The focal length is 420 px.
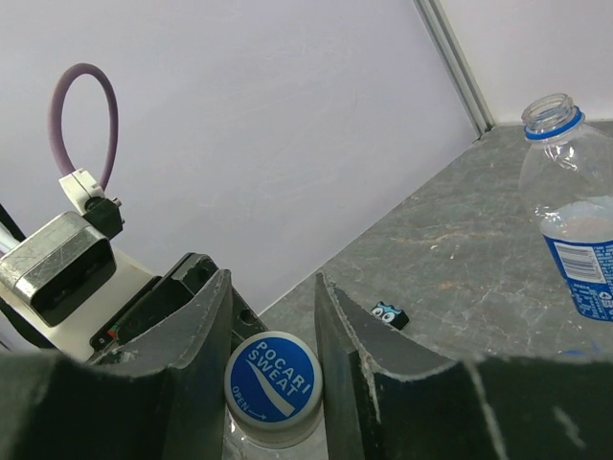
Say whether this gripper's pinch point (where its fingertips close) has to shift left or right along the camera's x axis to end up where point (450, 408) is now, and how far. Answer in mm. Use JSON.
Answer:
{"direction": "right", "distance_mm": 27}

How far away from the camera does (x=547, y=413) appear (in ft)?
0.108

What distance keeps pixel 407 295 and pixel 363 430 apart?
1.698ft

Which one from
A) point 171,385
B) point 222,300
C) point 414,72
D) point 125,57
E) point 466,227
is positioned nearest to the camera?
point 171,385

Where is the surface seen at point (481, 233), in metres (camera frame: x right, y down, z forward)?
(0.241, 0.005, 0.589)

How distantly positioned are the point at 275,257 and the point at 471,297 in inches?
16.59

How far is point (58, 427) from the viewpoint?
0.118 ft

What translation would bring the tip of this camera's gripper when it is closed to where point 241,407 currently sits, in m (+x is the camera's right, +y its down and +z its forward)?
(-0.007, 0.032, -0.036)

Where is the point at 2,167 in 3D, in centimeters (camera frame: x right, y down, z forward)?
(-49.8, -10.3, 64.1)

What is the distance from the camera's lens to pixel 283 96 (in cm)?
77.0

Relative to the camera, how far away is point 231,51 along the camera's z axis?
2.368ft

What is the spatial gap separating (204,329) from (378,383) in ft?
0.147

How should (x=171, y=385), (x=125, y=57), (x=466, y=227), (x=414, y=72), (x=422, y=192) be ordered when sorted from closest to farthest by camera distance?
(x=171, y=385)
(x=466, y=227)
(x=125, y=57)
(x=422, y=192)
(x=414, y=72)

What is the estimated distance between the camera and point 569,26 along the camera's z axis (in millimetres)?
630

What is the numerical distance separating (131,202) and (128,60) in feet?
0.782

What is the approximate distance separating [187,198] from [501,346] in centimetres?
55.6

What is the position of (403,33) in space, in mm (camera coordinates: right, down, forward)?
(188, -385, 820)

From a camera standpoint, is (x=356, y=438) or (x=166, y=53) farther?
(x=166, y=53)

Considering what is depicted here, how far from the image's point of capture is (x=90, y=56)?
0.651 metres

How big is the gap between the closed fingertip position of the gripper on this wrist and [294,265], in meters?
0.704

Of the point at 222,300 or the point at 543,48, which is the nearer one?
the point at 222,300

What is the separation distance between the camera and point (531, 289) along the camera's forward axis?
0.461m

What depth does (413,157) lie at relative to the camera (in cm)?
88.7

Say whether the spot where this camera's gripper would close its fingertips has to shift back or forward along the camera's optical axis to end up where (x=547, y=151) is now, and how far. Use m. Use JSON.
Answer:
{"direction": "forward", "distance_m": 0.118}

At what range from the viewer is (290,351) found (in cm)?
12.2

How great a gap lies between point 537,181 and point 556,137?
0.112ft

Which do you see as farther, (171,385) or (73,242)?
(73,242)
